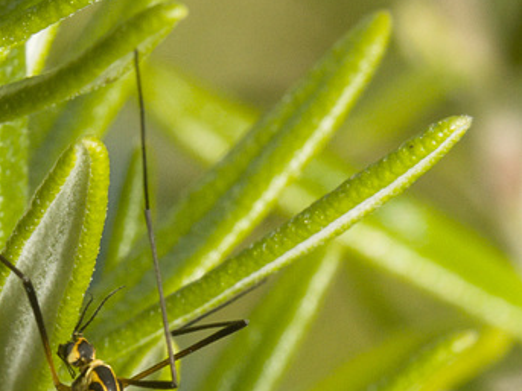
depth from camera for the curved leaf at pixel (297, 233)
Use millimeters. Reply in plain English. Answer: About 71 millimeters.
